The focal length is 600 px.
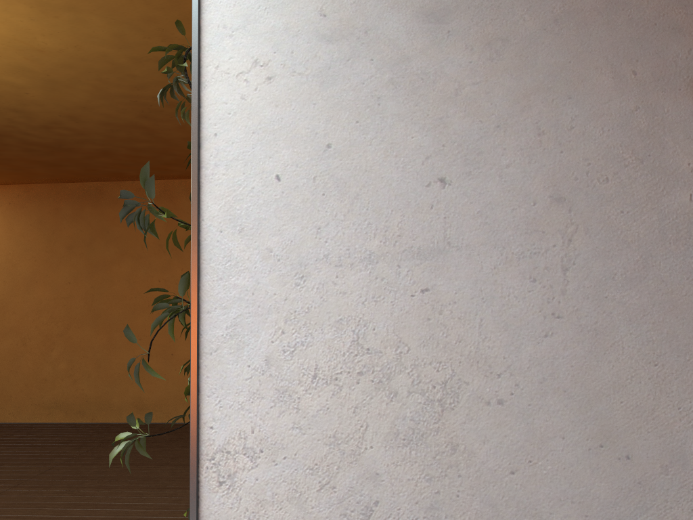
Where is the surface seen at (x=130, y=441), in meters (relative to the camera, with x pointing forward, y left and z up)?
(1.68, 0.61, -0.51)

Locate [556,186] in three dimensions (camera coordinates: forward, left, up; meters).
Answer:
(1.53, -0.54, 0.19)

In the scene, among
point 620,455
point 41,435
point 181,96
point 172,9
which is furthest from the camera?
point 41,435

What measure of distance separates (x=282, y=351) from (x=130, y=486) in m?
3.83

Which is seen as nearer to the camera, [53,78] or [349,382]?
[349,382]

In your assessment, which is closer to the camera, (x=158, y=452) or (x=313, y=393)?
(x=313, y=393)

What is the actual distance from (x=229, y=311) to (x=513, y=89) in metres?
0.94

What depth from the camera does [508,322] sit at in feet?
4.96

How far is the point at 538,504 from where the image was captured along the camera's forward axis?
4.84ft

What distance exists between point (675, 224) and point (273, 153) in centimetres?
104

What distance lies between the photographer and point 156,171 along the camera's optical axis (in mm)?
7074

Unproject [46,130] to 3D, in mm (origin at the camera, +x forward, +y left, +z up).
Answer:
(5368, 2685, 1159)

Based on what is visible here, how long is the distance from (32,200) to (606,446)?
25.7 ft

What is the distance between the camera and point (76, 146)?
5.92 meters

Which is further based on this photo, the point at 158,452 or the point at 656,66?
the point at 158,452

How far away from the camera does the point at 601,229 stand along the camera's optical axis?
1.51 m

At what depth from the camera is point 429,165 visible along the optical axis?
1557mm

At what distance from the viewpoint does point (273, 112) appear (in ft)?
5.25

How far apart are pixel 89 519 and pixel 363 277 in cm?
343

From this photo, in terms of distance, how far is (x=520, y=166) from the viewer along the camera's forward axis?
1539mm

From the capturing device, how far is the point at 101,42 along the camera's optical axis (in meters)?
3.61

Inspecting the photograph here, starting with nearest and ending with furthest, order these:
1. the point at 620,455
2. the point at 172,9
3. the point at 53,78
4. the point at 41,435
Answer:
the point at 620,455, the point at 172,9, the point at 53,78, the point at 41,435

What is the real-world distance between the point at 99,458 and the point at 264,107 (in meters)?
5.03
